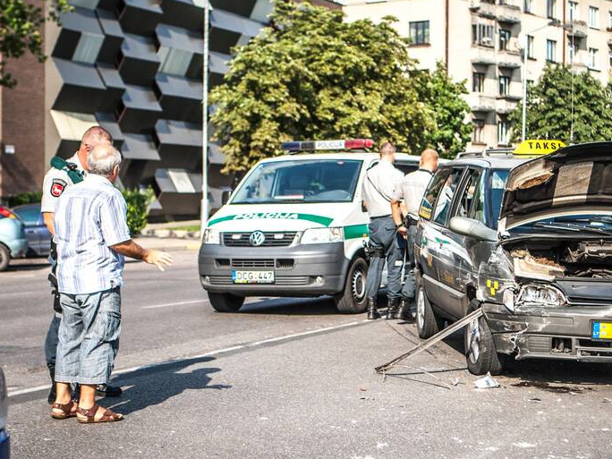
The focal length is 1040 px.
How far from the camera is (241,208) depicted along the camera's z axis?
13.4m

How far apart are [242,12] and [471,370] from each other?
4921 cm

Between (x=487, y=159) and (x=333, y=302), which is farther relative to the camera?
(x=333, y=302)

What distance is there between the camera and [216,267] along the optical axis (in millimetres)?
12889

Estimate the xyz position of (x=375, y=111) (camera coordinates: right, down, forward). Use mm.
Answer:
(2708, -4614, 40681)

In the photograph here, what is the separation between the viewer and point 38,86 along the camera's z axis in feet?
142

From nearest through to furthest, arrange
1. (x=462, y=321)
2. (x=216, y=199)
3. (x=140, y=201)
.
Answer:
(x=462, y=321) → (x=140, y=201) → (x=216, y=199)

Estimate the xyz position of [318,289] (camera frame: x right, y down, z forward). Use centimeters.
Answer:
(15, 73, 1266)

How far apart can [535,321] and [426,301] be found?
9.78 feet

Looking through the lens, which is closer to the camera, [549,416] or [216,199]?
[549,416]

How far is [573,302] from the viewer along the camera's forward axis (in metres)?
7.85

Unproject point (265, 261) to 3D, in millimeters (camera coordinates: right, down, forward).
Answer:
(-489, 389, 12670)

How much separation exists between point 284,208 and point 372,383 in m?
5.13

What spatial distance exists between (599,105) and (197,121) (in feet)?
107

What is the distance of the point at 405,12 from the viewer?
71174 mm

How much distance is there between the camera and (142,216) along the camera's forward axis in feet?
116

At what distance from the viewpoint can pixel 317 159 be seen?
13.9 meters

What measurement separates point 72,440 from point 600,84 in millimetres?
73486

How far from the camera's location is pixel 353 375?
8.61m

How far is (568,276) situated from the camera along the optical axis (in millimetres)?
8194

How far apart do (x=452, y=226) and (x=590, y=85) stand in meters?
66.5

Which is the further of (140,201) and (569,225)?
(140,201)

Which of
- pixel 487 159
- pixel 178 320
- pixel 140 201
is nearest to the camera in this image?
pixel 487 159
